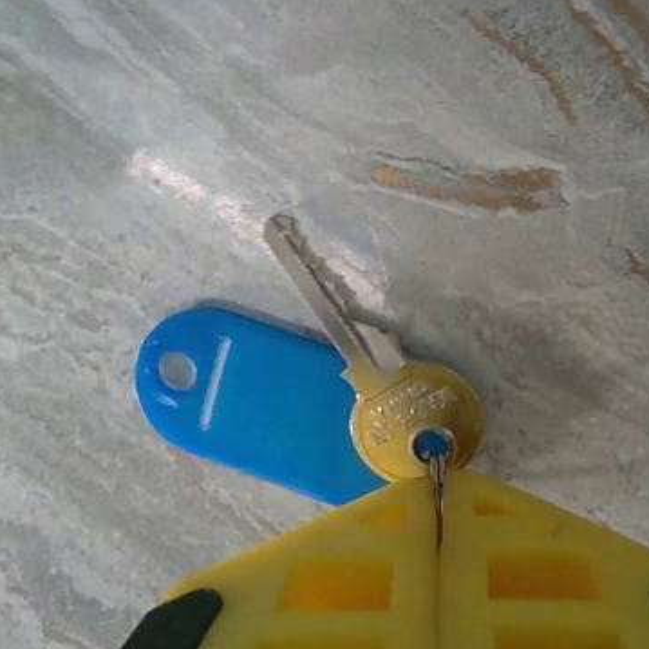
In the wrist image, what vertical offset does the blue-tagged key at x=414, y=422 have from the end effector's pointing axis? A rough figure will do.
1 cm up
